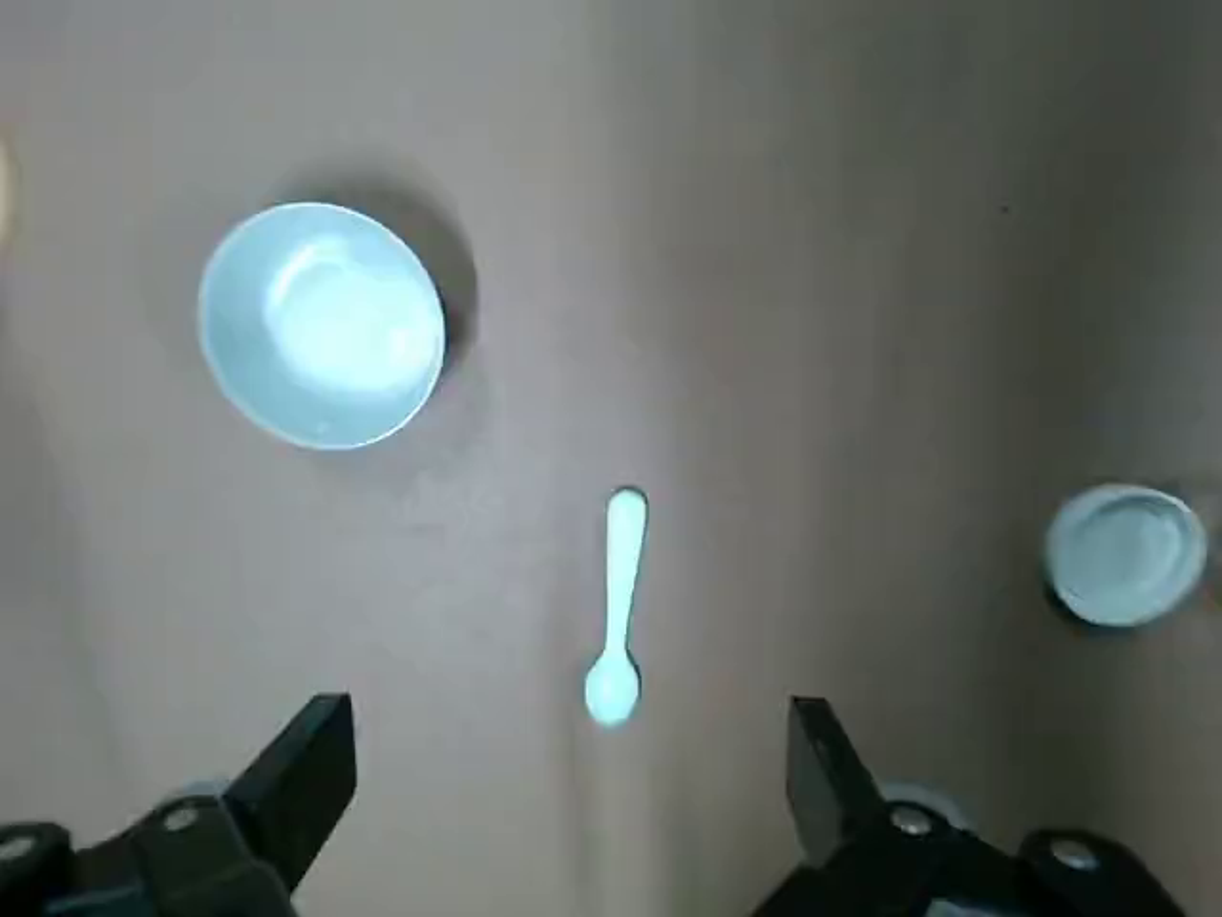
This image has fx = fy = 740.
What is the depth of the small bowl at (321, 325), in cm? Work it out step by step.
Physical size ≈ 12.4 cm
Edge pixels: (321, 203), (321, 449)
Size in the image = 449 - 203 = 246 px
Depth = focal length · physical size / size in the image = 740 · 12.4 / 246 = 37.3 cm
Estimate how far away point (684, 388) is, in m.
0.414
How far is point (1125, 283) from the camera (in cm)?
39.7
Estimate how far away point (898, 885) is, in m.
0.081
